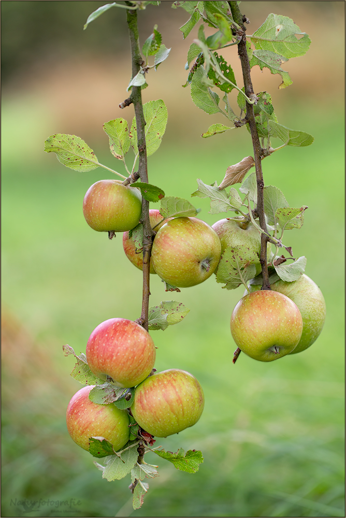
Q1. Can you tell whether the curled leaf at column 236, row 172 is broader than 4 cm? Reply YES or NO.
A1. NO

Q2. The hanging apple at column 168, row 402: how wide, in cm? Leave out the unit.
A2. 6.7

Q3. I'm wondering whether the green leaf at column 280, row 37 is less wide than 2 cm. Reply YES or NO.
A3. NO

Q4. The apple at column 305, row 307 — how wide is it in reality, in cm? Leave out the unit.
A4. 7.5

